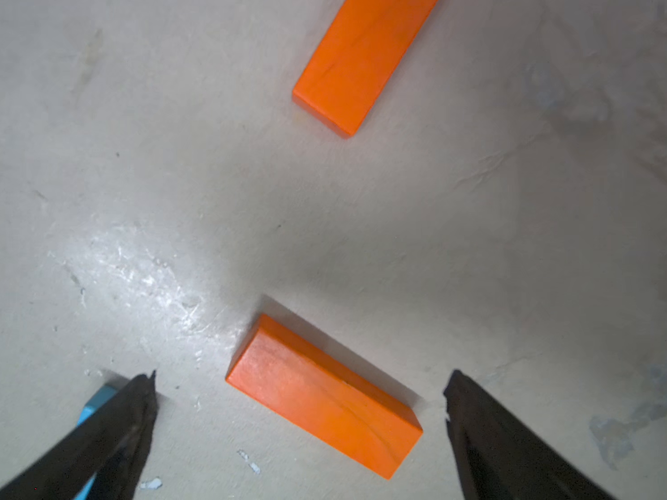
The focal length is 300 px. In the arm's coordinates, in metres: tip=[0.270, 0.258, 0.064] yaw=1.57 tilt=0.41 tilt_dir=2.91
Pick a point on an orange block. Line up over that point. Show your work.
Orange block: pixel (284, 372)
Spot straight below the gripper: (294, 349)
Gap right in the image ~ -0.005 m
Gap up in the image ~ -0.009 m
Image right, in the arm's axes = (cos(yaw), sin(yaw)) = (cos(1.57), sin(1.57)) = (0.001, 1.000)
Image up, in the arm's axes = (-sin(yaw), cos(yaw)) = (-1.000, 0.001)
Move = gap right * image right + gap up * image up = -0.005 * (0.001, 1.000) + (-0.009) * (-1.000, 0.001) = (0.009, -0.005) m
New position = tip + move = (0.270, 0.258) + (0.009, -0.005) = (0.279, 0.253) m
Distance to move = sqrt(0.009**2 + (-0.005)**2) = 0.010 m
Lined up before moving (within 0.02 m)? 0.010 < 0.02, so yes
